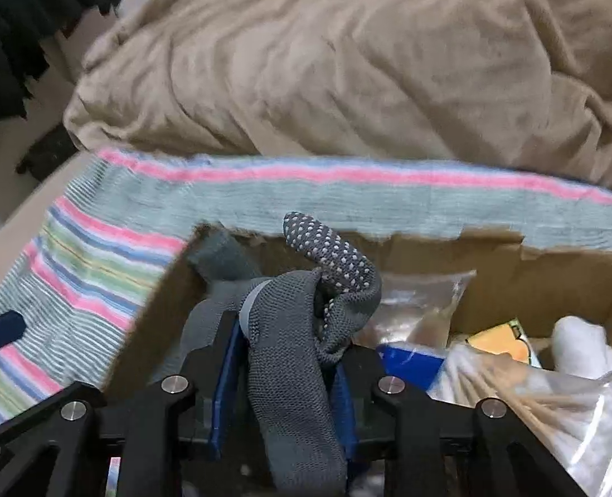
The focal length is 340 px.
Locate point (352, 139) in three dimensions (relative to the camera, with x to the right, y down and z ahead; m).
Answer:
(0.045, -0.102, 0.310)

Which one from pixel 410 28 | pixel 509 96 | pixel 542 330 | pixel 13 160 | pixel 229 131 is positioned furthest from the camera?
pixel 13 160

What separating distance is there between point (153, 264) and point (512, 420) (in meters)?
0.293

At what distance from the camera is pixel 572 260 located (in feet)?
0.428

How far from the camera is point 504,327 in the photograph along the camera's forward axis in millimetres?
152

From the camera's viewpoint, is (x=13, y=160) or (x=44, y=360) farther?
(x=13, y=160)

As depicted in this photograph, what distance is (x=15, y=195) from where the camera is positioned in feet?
4.028

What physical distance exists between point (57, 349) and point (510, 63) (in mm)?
441

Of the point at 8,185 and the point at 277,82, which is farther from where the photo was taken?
the point at 8,185

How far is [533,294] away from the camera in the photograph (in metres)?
0.148

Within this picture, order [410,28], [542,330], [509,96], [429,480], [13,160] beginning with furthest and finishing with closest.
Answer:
[13,160] → [410,28] → [509,96] → [542,330] → [429,480]

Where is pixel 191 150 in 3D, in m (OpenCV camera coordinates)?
(-0.147, -0.127, 0.415)

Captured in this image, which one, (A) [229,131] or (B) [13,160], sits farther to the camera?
(B) [13,160]

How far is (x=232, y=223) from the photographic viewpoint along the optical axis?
0.944 ft

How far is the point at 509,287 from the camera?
151mm

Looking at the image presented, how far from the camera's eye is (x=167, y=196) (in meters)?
0.329

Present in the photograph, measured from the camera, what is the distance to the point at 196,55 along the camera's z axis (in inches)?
15.24

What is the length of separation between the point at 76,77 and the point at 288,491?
5.672ft

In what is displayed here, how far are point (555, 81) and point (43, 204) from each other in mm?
718

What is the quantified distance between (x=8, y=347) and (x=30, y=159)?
59.11 inches

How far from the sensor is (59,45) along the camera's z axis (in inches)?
40.48

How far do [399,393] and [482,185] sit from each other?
215 mm

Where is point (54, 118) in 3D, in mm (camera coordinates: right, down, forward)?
(-1275, -652, 1317)
